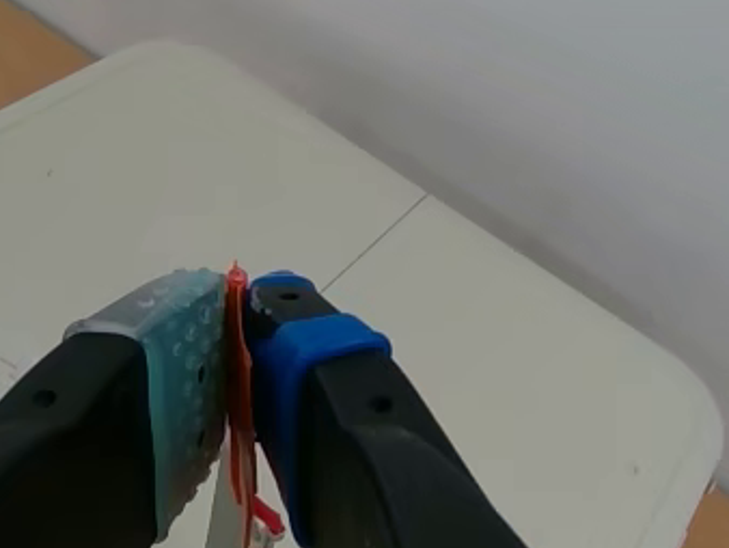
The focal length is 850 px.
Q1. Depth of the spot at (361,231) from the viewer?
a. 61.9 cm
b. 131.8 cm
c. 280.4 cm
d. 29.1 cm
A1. a

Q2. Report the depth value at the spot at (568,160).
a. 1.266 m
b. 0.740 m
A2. b

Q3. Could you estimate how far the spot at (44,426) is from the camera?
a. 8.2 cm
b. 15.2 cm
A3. a

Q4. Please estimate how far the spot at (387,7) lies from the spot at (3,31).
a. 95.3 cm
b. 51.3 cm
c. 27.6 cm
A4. b

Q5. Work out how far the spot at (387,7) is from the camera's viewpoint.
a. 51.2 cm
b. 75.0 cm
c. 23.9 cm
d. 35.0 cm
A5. b

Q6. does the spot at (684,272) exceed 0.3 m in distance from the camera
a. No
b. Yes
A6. b

